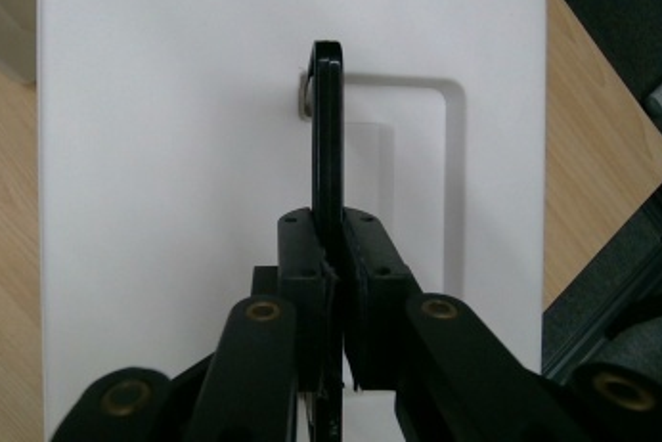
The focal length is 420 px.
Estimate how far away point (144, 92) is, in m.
0.11
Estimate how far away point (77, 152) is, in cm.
11.1
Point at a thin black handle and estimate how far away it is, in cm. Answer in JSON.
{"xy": [326, 134], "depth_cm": 9.0}
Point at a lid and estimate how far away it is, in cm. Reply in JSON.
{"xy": [173, 175], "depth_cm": 11.9}
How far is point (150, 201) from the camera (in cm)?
11.9
